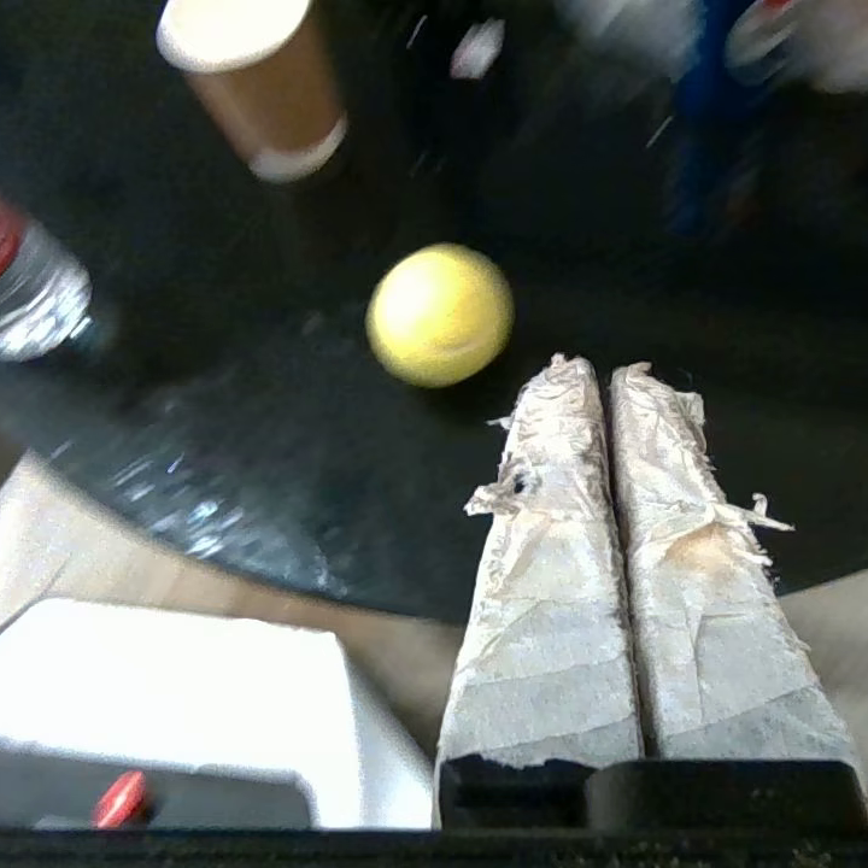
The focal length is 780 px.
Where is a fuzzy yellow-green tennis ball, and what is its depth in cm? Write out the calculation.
Location: (443, 311)
Endpoints: (392, 269), (487, 364)
Span in the image = √((487 - 392)² + (364 - 269)²) = 134 px
Real span ≈ 6.3 cm
Depth = focal length × real span / span in the image = 780 × 6.3 / 134 = 36.7 cm
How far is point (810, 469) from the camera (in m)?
0.38
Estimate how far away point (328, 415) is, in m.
0.41
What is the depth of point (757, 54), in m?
0.43
